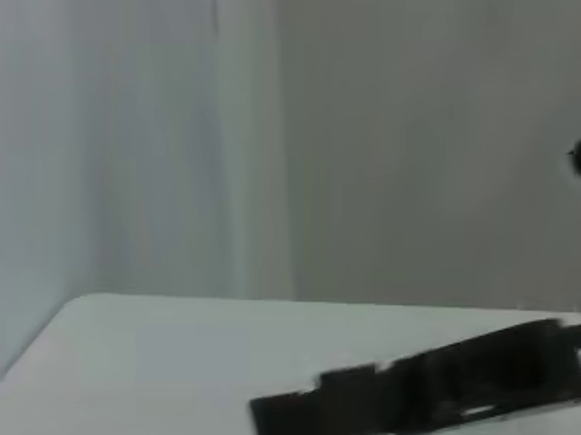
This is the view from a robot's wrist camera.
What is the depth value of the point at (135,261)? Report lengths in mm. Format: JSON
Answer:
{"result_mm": 946}
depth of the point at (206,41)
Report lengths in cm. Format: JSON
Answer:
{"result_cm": 112.2}
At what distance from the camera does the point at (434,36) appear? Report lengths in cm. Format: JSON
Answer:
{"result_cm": 142.6}
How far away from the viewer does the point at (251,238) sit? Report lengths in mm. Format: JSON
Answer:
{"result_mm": 1339}
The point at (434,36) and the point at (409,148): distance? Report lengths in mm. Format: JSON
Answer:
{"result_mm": 151}
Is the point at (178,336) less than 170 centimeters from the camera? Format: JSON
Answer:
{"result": true}
